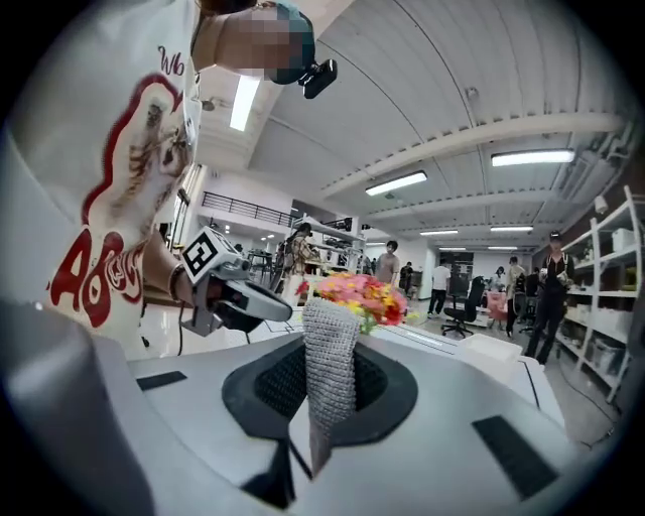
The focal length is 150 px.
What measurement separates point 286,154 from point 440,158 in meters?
2.871

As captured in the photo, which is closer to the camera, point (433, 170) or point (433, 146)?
point (433, 146)

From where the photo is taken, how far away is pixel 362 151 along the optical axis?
2.333m

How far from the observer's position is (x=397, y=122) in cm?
158.0

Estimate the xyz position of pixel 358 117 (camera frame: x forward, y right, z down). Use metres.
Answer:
(1.624, 0.460, -1.914)

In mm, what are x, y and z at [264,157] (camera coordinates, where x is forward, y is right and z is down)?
(2607, -1201, -1983)

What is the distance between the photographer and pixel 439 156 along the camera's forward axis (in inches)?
79.48

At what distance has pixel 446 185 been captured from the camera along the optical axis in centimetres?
282.3

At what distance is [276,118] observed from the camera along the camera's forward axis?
1.681 m

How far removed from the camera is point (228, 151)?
2.302 m

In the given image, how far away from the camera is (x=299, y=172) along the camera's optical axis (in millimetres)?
3171

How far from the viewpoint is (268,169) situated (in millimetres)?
3043

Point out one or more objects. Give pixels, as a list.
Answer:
- grey knitted cloth (330, 362)

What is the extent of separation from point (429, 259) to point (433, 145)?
495.5 cm

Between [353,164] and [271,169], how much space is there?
5.866ft

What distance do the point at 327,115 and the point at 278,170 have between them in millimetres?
1814

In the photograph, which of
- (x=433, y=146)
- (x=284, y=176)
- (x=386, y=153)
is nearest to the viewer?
(x=433, y=146)
